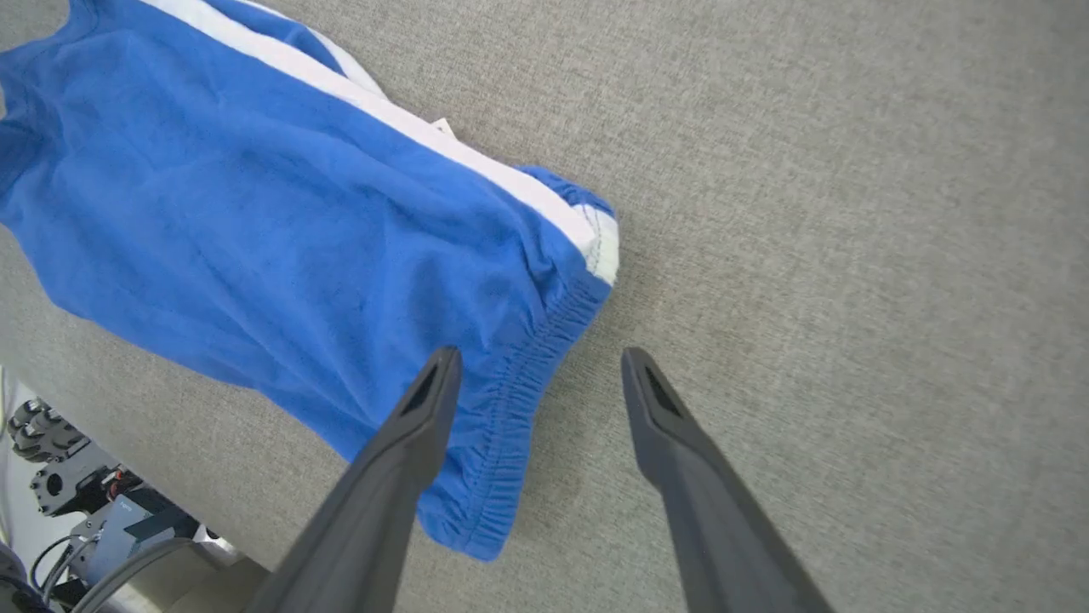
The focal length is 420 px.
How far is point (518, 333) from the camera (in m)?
0.14
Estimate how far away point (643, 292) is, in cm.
16.2
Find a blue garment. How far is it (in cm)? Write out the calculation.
Position in the image: (251, 218)
Endpoints: (209, 375), (366, 91)
Span in pixels = √((366 - 209)² + (375 - 91)²) = 325 px
Physical span ≈ 13.7 cm
Depth = focal length · physical span / span in pixels = 420 · 13.7 / 325 = 17.7 cm
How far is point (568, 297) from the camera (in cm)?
13.4
